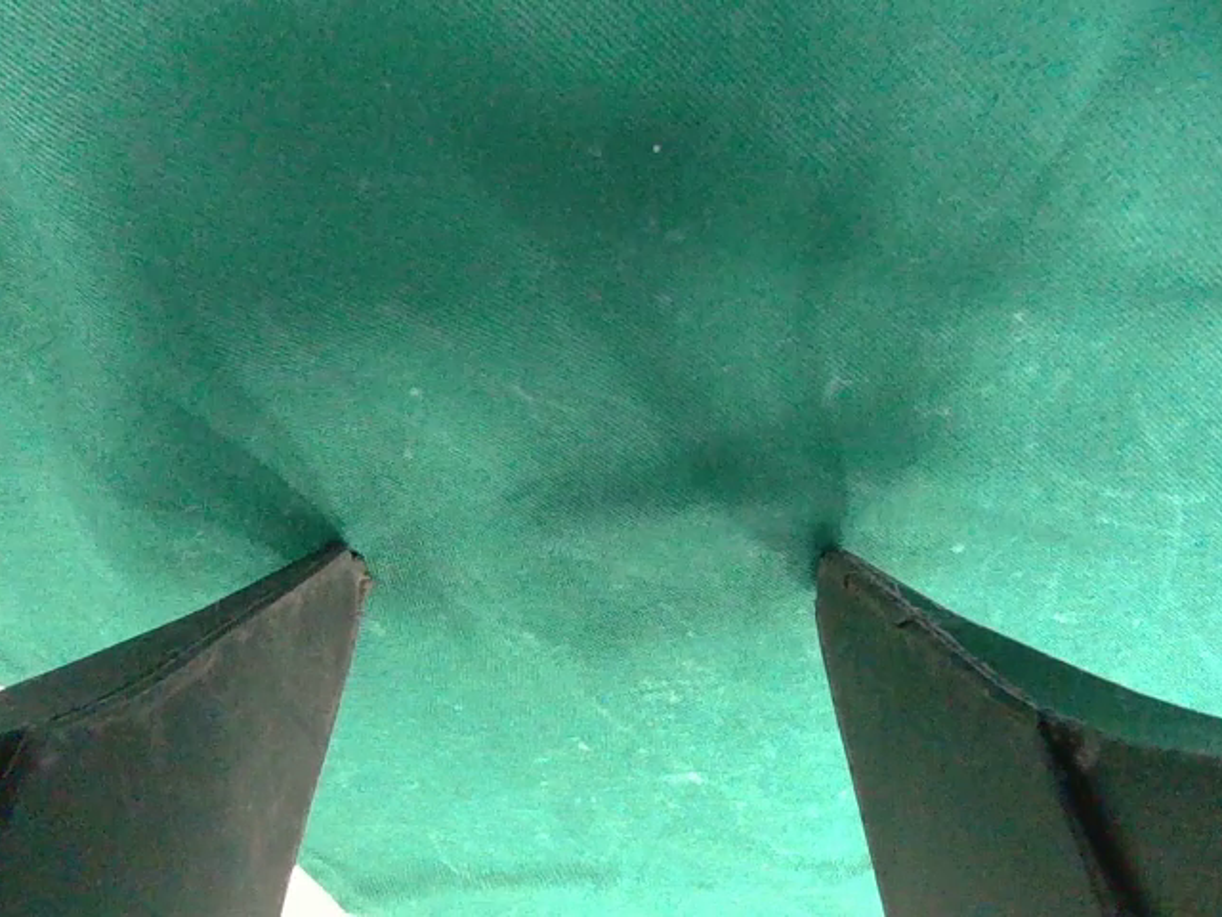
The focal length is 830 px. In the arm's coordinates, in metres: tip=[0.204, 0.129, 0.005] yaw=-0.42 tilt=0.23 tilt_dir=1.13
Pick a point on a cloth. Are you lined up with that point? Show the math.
Cloth: pixel (596, 297)
Going straight down, the gripper lands at: (583, 562)
Error right in the picture ≈ 0.004 m
Error up in the picture ≈ 0.053 m
Picture right, in the arm's axes = (cos(yaw), sin(yaw)) = (cos(-0.42), sin(-0.42)) = (0.913, -0.408)
Picture up, in the arm's axes = (-sin(yaw), cos(yaw)) = (0.408, 0.913)
Move = error right × picture right + error up × picture up = 0.004 × (0.913, -0.408) + 0.053 × (0.408, 0.913) = (0.025, 0.047) m
New position = tip + move = (0.204, 0.129) + (0.025, 0.047) = (0.229, 0.176) m
Distance to move = √(0.025² + 0.047²) = 0.053 m
Lined up (within 0.02 m)? 0.053 ≥ 0.02, so no
